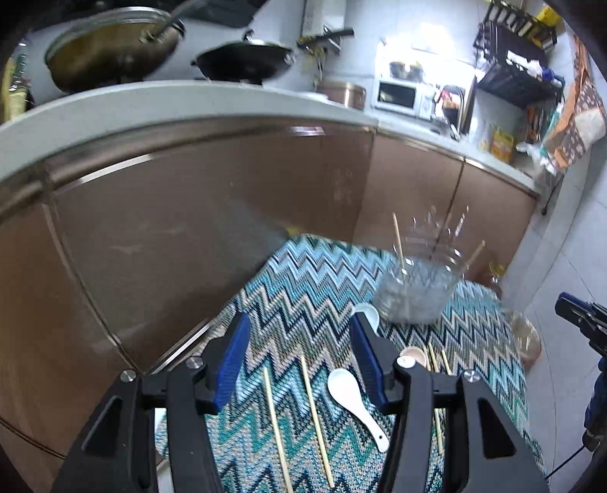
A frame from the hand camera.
### If I'm looking through this camera, how far away is the spot at pixel (331,97)? Answer in m.
1.243 meters

### If I'm looking through this camera, how far away is the white spoon at pixel (353,396)? Answer in m.
0.261 meters

### If I'm looking through this camera, how far away is the holder at pixel (419,289)? Answer in m.
0.342 meters

### If I'm looking through this camera, how far away is the spot at pixel (276,423)? Answer in m.
0.225 meters

### If I'm looking through this camera, how far away is the spot at pixel (253,237)? Answer in m.
0.445 meters

### If I'm looking through this camera, how far away is the spot at pixel (474,343)? Answer in m.
0.348 meters

